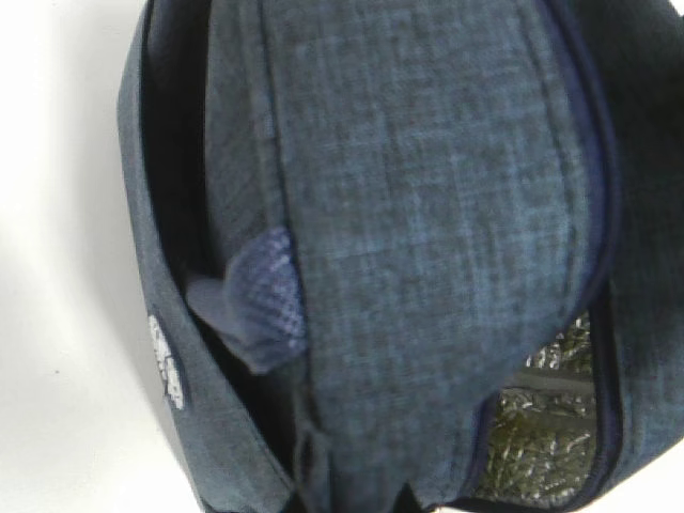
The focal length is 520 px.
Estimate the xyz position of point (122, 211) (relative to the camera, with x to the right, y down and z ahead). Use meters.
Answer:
(-0.107, -0.014, 0.258)

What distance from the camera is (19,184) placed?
0.244m

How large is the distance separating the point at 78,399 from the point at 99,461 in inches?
1.06

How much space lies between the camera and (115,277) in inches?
9.67

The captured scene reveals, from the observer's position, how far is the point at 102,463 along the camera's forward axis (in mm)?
218

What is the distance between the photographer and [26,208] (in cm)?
24.1

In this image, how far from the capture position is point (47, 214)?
244mm

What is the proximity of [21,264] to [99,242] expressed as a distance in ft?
0.107

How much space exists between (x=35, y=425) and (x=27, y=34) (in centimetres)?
19.1

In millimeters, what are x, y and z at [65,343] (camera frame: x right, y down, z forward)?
(-119, 45, 229)

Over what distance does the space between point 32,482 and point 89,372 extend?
0.148 ft

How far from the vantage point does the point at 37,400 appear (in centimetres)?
21.8

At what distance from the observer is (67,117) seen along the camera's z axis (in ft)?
0.862

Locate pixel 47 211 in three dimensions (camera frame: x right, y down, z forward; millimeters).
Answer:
(-136, -13, 244)

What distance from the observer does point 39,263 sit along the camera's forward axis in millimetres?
235

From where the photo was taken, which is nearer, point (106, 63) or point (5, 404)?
point (5, 404)

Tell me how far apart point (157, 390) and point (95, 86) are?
0.519 feet

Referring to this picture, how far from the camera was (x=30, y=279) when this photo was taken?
0.232 meters

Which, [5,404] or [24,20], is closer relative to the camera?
[5,404]

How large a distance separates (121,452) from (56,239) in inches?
3.89
